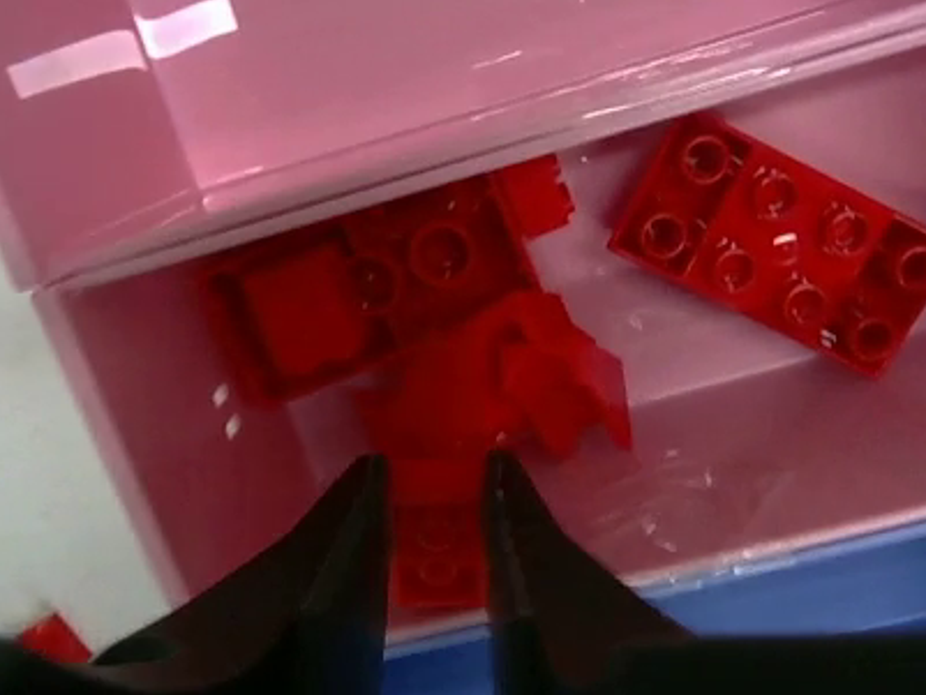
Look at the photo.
Q1. Where, right or left, would the pink bin at column 213, row 24 be in a top-bottom flipped copy of the picture?
A1. Left.

Q2. Camera's-eye view: which sideways move, right or left, would carry the gripper clear of the thin red lego at column 730, row 220?
A2. Left.

